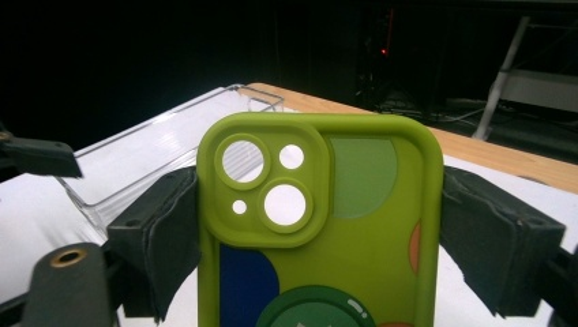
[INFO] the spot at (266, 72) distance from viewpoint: 58.2 inches
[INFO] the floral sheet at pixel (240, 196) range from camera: not found
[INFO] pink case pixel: not in view
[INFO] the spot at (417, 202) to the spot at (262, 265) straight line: 2.0 inches
